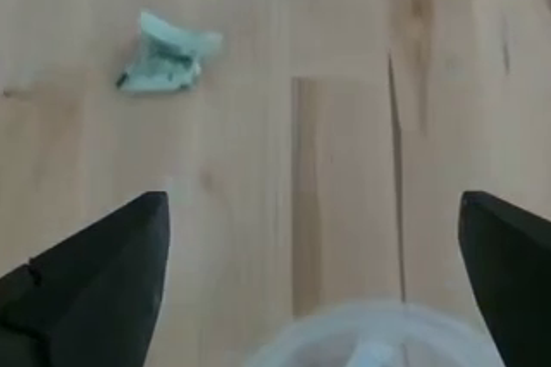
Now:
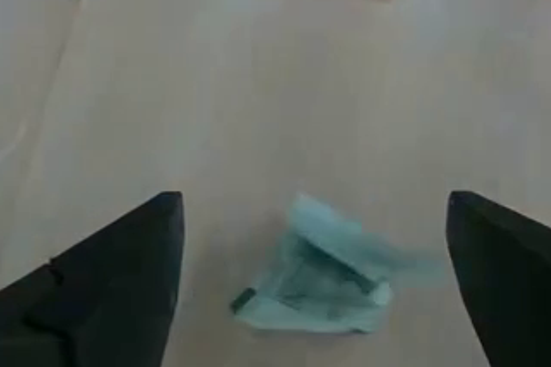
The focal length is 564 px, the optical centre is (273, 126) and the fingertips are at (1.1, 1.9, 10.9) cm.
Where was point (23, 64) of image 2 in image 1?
out of view
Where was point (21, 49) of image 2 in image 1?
out of view
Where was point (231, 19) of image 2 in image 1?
out of view
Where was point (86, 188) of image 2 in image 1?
[25, 34]
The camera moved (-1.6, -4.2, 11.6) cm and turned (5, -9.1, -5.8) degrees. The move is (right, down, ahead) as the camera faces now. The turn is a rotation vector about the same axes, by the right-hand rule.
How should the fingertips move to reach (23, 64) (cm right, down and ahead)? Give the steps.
Match in image 1: out of view, so can't triangulate
Depth ≈ 15.1 cm
Right of the camera = (x − centre x) × depth / focal length = (23 − 273) × 15.1 / 564 = -6.7 cm
Down from the camera = (y − centre y) × depth / focal length = (64 − 126) × 15.1 / 564 = -1.7 cm
Offset = (right, down, depth) − fingertips = (-6.7, -1.7, 15.1) − (1.1, 1.9, 10.9) = (-7.8, -3.6, 4.2) cm
Between the fingers? no
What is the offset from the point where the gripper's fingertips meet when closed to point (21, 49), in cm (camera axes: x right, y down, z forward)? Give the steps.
Match in image 1: out of view, so can't triangulate
Depth ≈ 15.3 cm
Right of the camera = (x − centre x) × depth / focal length = (21 − 273) × 15.3 / 564 = -6.8 cm
Down from the camera = (y − centre y) × depth / focal length = (49 − 126) × 15.3 / 564 = -2.1 cm
Offset = (right, down, depth) − fingertips = (-6.8, -2.1, 15.3) − (1.1, 1.9, 10.9) = (-7.9, -4.0, 4.4) cm
Between the fingers? no
